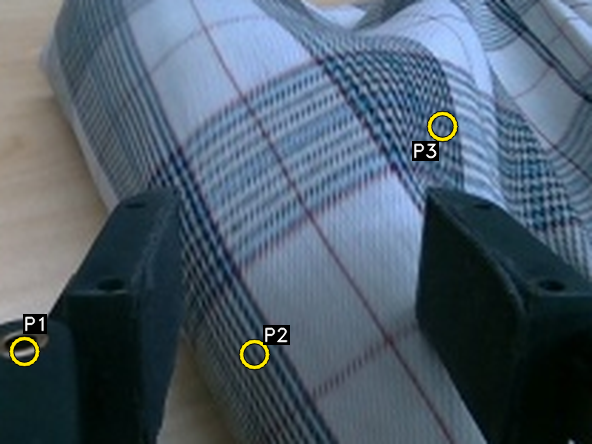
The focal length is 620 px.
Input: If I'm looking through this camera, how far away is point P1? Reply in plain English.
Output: 65 millimeters, roughly.
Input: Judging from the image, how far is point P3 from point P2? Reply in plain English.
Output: My estimate is 86 millimeters.
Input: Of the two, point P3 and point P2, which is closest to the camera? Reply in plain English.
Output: Point P2, it seems.
